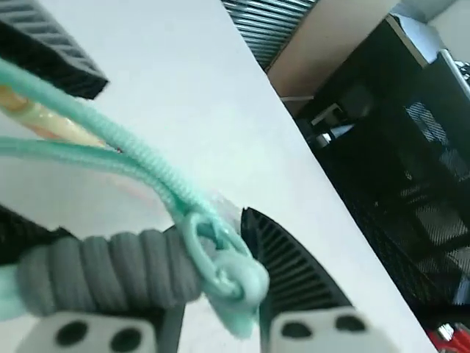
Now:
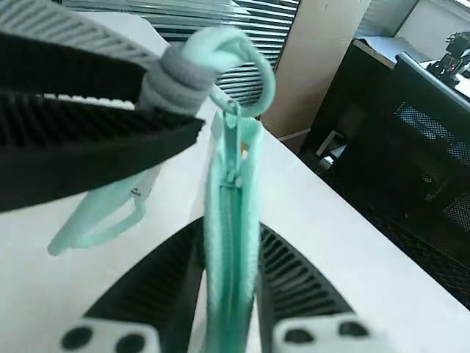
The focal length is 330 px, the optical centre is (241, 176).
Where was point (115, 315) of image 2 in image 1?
on the gripper
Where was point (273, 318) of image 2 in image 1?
on the gripper
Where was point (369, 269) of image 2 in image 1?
hidden
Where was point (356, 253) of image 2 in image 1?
hidden
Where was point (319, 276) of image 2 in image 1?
on the gripper
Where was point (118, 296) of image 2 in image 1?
on the gripper
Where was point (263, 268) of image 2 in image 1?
on the gripper
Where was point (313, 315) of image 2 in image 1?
on the gripper
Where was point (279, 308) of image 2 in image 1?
on the gripper
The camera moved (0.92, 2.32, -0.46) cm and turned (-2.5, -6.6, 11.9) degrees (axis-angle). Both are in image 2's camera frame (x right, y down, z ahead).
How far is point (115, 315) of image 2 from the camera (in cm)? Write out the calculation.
In image 1: it moves with the camera, so can't triangulate
Estimated depth ~ 8.3 cm
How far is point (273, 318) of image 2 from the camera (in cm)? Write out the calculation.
In image 1: it moves with the camera, so can't triangulate
Estimated depth ~ 8.3 cm
